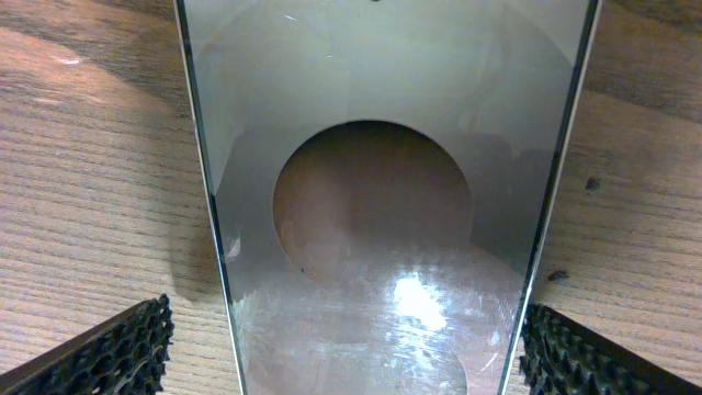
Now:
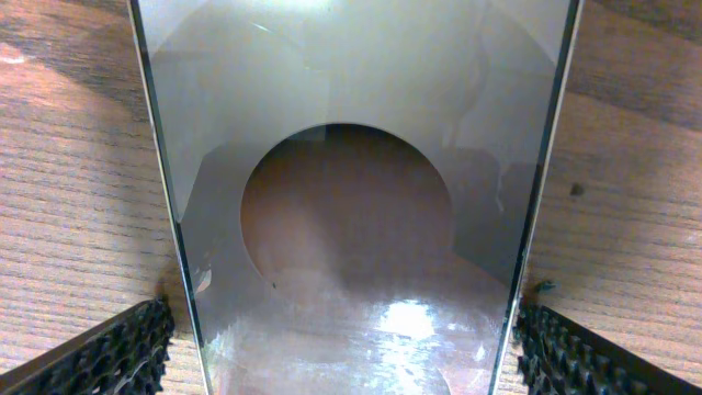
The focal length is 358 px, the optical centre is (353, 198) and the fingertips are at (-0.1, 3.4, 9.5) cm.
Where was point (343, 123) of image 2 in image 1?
[372, 120]
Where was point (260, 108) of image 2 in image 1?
[293, 104]
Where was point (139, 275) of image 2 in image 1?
[176, 259]
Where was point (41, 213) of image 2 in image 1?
[90, 200]
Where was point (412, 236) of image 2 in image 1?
[432, 225]
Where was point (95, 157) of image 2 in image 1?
[140, 149]
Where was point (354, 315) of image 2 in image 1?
[375, 299]
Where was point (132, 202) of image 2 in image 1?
[171, 191]
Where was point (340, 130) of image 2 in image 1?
[368, 124]
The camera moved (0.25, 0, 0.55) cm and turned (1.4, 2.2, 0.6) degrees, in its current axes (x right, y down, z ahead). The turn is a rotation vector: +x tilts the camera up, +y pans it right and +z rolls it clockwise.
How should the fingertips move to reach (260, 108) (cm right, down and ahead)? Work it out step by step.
Same point in image 1: (293, 104)
Lens distortion: small
Without the rotation = (293, 104) rotated by (-1.4, -2.2, -0.6) degrees = (278, 113)
Shift in x = 278 - 260 = 18 px
Pixels from centre = 278 - 353 = -75 px
Depth = (focal length * move right - pixels from centre * move ahead) / shift = (358 * 0.25 - (-75) * 0.55) / 18 = (89.5 - (-41.25)) / 18 = 130.75 / 18 = 7.3 cm
Right of the camera = (x - centre x) * depth / focal length = (260 - 353) * 7.3 / 358 = -1.9 cm
Down from the camera = (y - centre y) * depth / focal length = (108 - 198) * 7.3 / 358 = -1.8 cm
Offset = (right, down, depth) - fingertips = (-1.9, -1.8, 7.3) - (-0.1, 3.4, 9.5) = (-1.8, -5.2, -2.2) cm
Is that point where the fingertips would close? no
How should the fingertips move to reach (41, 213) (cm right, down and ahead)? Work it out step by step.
Same point in image 1: (90, 200)
Lens distortion: small
Without the rotation = (90, 200) rotated by (-1.4, -2.2, -0.6) degrees = (68, 212)
Shift in x = 68 - 41 = 27 px
Pixels from centre = 68 - 353 = -285 px
Depth = (focal length * move right - pixels from centre * move ahead) / shift = (358 * 0.25 - (-285) * 0.55) / 27 = (89.5 - (-156.75)) / 27 = 246.25 / 27 = 9.1 cm
Right of the camera: about -8.1 cm
Down from the camera: about 0.4 cm
Offset = (right, down, depth) - fingertips = (-8.1, 0.4, 9.1) - (-0.1, 3.4, 9.5) = (-8.0, -3.0, -0.4) cm
Is that point where the fingertips would close? no
